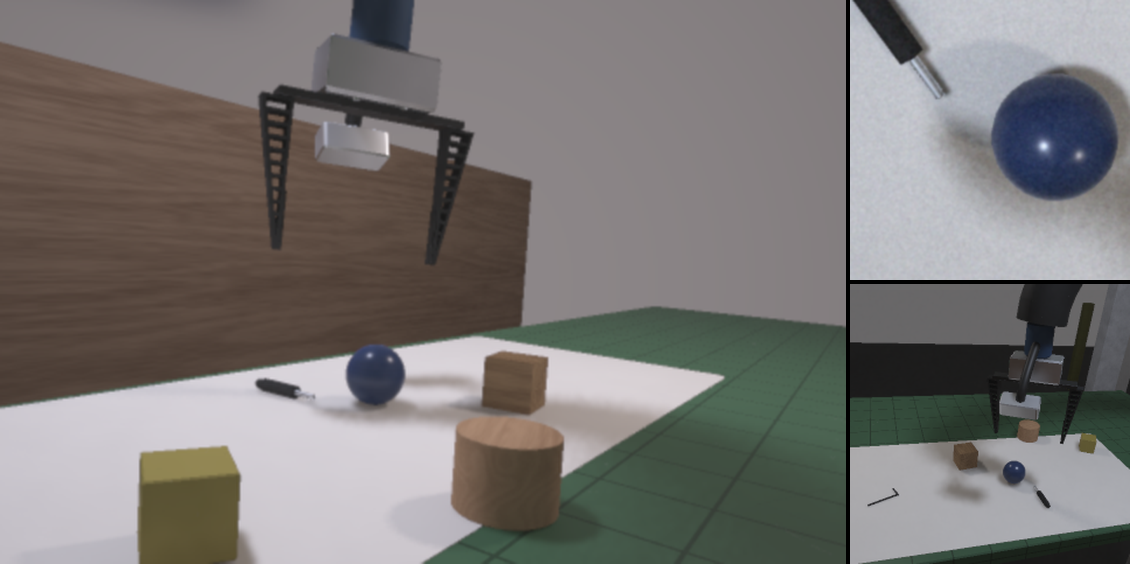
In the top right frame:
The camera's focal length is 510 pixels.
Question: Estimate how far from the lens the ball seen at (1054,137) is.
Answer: approximately 151mm

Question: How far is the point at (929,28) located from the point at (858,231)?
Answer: approximately 96mm

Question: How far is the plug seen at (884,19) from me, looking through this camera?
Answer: approximately 173mm

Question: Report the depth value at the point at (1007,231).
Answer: approximately 218mm

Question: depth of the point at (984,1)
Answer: approximately 176mm

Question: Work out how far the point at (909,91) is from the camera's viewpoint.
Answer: approximately 195mm

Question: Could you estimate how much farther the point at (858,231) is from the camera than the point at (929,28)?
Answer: approximately 43mm

